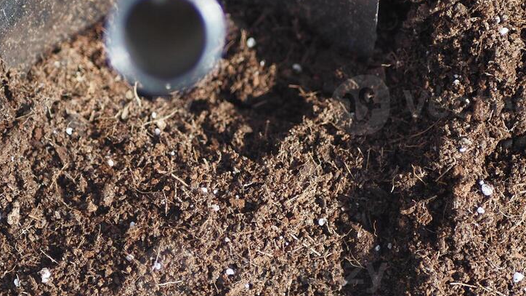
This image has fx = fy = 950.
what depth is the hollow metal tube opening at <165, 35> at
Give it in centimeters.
20.9 centimeters.
